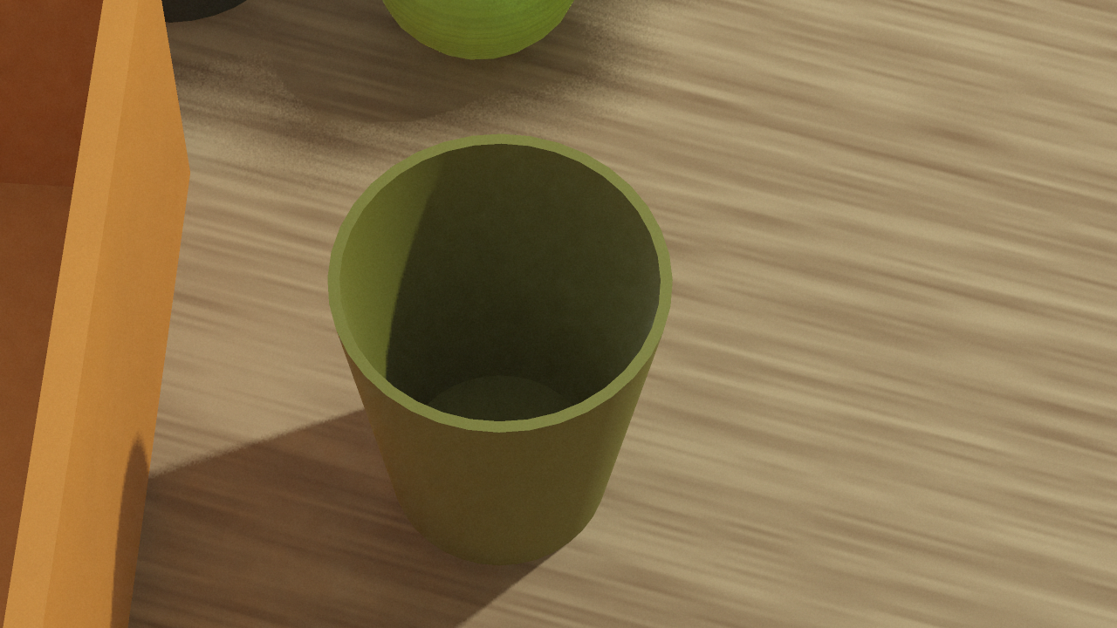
Question: Compute the norm of the vector from the cup seen at [499, 334] to pixel [462, 281]. Give it in mm. Reply in plain English.
Answer: The actual distance between the cup seen at [499, 334] and pixel [462, 281] is close to 28 mm.

Question: How long would a straight line from pixel [79, 291] to pixel [177, 207] be in mm? Reply in plain English.
Answer: A straight line from pixel [79, 291] to pixel [177, 207] would be 138 mm long.

Question: Distance of the cup seen at [499, 334] from the lens in mm? Reply in plain English.
Answer: The distance from the camera to the cup seen at [499, 334] is 832 mm.

Question: From the camera, how far is pixel [462, 281] in mm? Reply in plain English.
Answer: Pixel [462, 281] lies at roughly 809 mm from the camera.

Question: Camera distance of pixel [79, 291] in mm? Reply in plain English.
Answer: Pixel [79, 291] is at a depth of 725 mm.

Question: Let me know the depth of pixel [177, 207]. Give it in mm. Reply in plain English.
Answer: Relative to the camera, pixel [177, 207] sits at a depth of 861 mm.

Question: Determine whether pixel [321, 180] is positioned at a distance of less than 2000 mm from the camera. (yes/no)
Answer: yes

